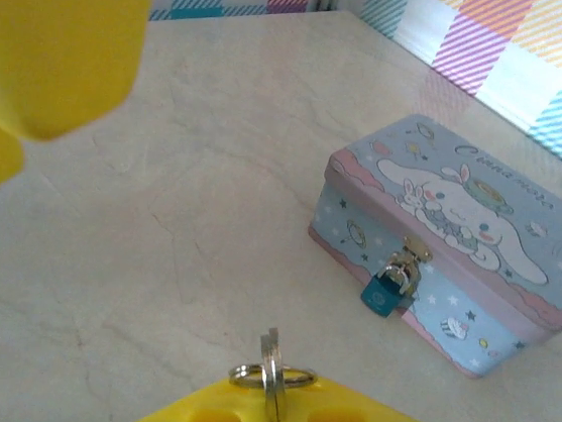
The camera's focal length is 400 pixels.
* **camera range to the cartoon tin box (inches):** 9
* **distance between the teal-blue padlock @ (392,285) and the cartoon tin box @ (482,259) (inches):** 2
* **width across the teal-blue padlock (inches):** 1
